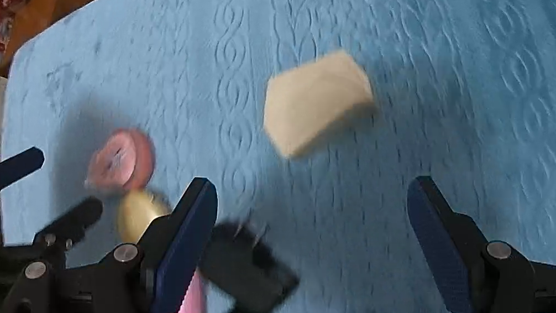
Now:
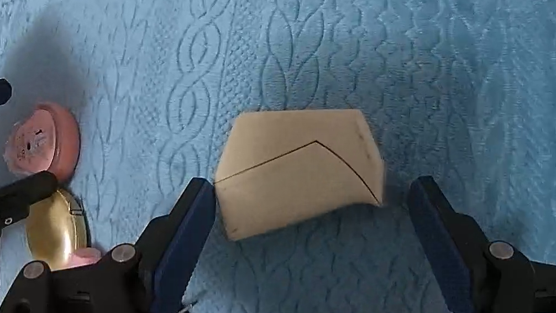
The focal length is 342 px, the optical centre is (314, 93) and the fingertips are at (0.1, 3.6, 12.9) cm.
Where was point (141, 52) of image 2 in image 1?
[187, 69]
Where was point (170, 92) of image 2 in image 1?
[217, 85]
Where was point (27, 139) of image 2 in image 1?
[108, 160]
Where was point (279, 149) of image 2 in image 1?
[301, 91]
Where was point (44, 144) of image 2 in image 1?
[125, 157]
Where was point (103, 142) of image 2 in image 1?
[172, 141]
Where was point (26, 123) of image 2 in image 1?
[104, 148]
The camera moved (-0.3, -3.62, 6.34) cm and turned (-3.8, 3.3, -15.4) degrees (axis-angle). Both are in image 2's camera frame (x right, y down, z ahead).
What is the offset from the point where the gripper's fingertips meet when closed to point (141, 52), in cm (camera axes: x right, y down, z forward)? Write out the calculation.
Match in image 1: (187, 69)
Lens distortion: large, but it mostly cancels out here
Corrected for the turn = (187, 69) rotated by (3.8, -3.3, 15.4) degrees = (177, 9)
Parallax in y = 9 - 52 = -43 px
Pixels from centre = 9 - 93 = -84 px
Depth = (focal length × move down - pixels from centre × move ahead) / parallax = (342 × (-3.62) - (-84) × 6.34) / (-43) = (-1238.04 - (-532.56)) / (-43) = -705.48 / (-43) = 16.4 cm
Right of the camera ≈ -9.2 cm
Down from the camera ≈ -2.1 cm
Offset = (right, down, depth) - fingertips = (-9.2, -2.1, 16.4) - (0.1, 3.6, 12.9) = (-9.3, -5.7, 3.5) cm
Between the fingers? no
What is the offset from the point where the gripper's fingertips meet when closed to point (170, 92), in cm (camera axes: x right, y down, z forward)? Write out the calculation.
Match in image 1: (217, 85)
Lens distortion: small
Corrected for the turn = (217, 85) rotated by (3.8, -3.3, 15.4) degrees = (204, 33)
Parallax in y = 33 - 92 = -59 px
Pixels from centre = 33 - 93 = -60 px
Depth = (focal length × move down - pixels from centre × move ahead) / parallax = (342 × (-3.62) - (-60) × 6.34) / (-59) = (-1238.04 - (-380.4)) / (-59) = -857.64 / (-59) = 14.5 cm
Right of the camera ≈ -6.5 cm
Down from the camera ≈ 0.0 cm
Offset = (right, down, depth) - fingertips = (-6.5, 0.0, 14.5) - (0.1, 3.6, 12.9) = (-6.6, -3.6, 1.6) cm
Between the fingers? no
